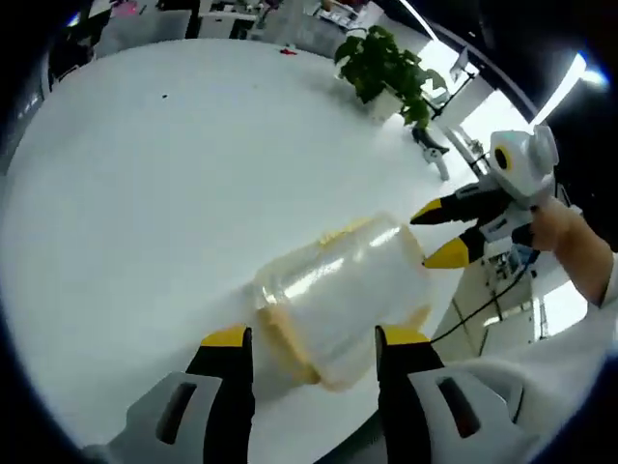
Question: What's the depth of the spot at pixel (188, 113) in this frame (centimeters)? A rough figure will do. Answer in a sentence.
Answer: Along the camera's viewing axis, the spot at pixel (188, 113) is 25 cm out.

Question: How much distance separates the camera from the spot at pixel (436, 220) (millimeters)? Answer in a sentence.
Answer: Looking through the camera, the spot at pixel (436, 220) is about 226 mm away.

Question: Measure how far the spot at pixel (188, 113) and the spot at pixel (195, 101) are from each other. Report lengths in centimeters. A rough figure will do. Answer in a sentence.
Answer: The spot at pixel (188, 113) and the spot at pixel (195, 101) are 5 cm apart.

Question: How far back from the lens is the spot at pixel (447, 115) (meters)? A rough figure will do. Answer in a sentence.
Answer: In camera coordinates, the spot at pixel (447, 115) has a depth of 3.57 m.

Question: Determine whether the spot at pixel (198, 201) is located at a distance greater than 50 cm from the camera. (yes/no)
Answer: No.

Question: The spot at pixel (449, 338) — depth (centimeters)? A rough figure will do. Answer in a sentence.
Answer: The camera sees the spot at pixel (449, 338) at a depth of 138 cm.

